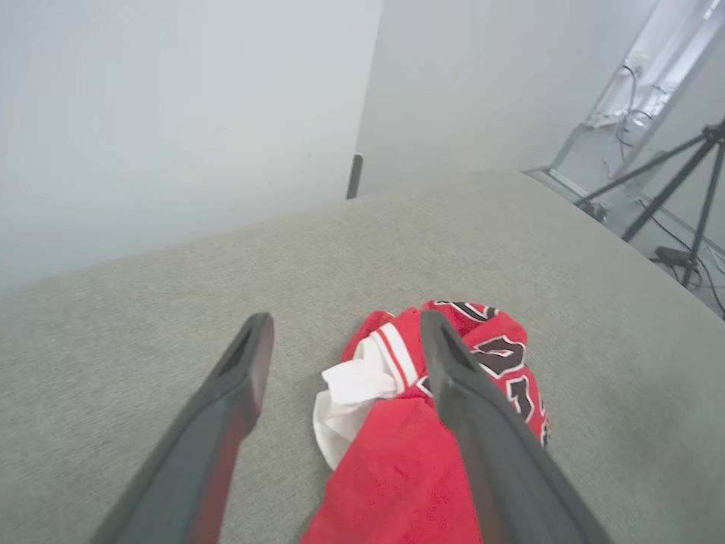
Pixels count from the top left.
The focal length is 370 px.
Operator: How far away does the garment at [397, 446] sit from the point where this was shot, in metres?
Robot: 0.214 m.
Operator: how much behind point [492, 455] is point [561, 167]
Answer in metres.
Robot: 1.334 m.
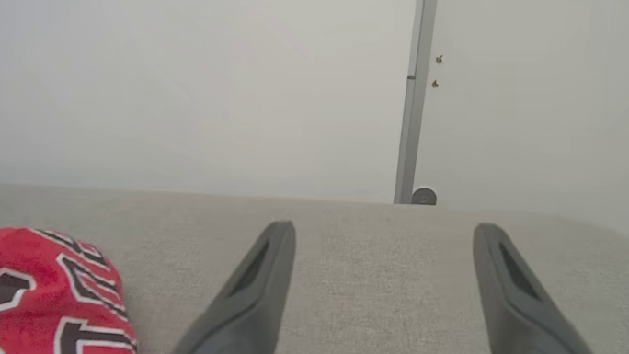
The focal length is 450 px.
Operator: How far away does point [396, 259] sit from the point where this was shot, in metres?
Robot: 0.368 m.
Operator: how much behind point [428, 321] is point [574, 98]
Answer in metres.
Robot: 0.336 m.
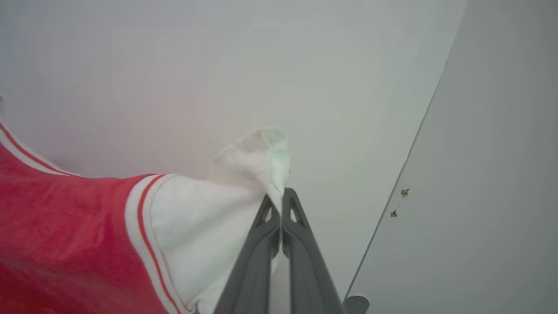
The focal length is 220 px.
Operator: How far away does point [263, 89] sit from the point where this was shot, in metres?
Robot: 0.240 m.
